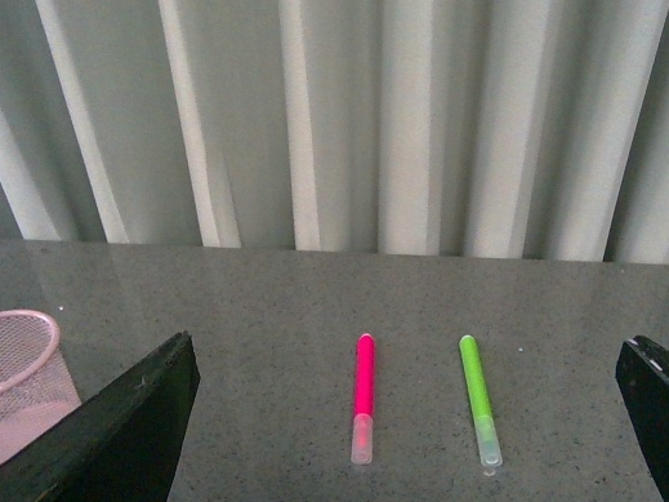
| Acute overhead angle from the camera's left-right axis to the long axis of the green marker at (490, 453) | 86 degrees |
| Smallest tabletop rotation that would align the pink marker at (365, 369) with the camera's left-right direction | 86 degrees |
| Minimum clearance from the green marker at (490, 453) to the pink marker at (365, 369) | 7.8 cm |
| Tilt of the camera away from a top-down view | 60 degrees |
